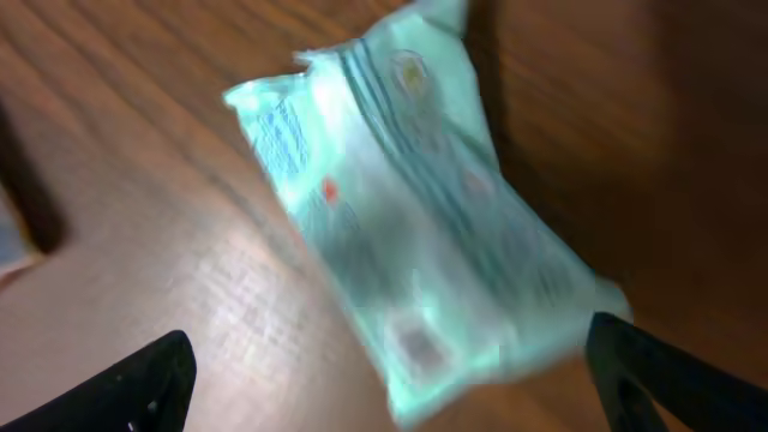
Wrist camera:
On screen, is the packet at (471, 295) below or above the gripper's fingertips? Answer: Above
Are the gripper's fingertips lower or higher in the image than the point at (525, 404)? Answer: Higher
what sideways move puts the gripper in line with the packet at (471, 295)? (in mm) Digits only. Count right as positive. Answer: 29
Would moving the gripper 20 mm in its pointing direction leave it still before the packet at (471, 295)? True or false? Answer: True
